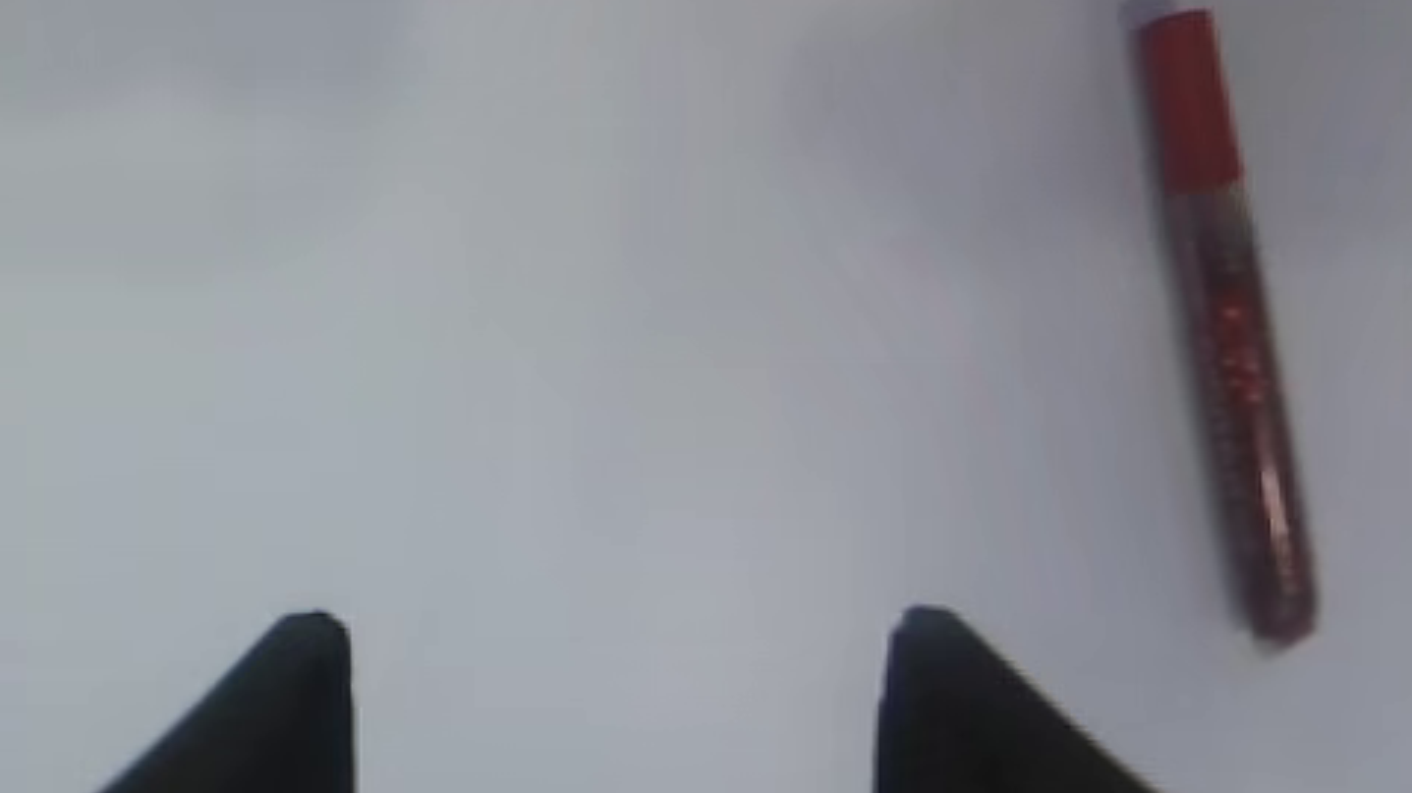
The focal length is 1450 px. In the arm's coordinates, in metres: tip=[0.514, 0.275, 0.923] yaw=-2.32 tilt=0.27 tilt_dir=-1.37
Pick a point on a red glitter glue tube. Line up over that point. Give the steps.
Red glitter glue tube: at (1177, 51)
Spot straight below the gripper: (478, 376)
Offset right in the picture ≈ 0.128 m
Offset up in the picture ≈ 0.060 m
Picture right, in the arm's axes = (cos(yaw), sin(yaw)) = (cos(-2.32), sin(-2.32)) = (-0.681, -0.732)
Picture up, in the arm's axes = (-sin(yaw), cos(yaw)) = (0.732, -0.681)
Move = offset right · picture right + offset up · picture up = 0.128 · (-0.681, -0.732) + 0.060 · (0.732, -0.681) = (-0.043, -0.135) m
Goal = tip + move = (0.514, 0.275) + (-0.043, -0.135) = (0.471, 0.140) m
Length of the move = √((-0.043)² + (-0.135)²) = 0.142 m
Lined up already (within 0.02 m)? 0.142 ≥ 0.02, so no
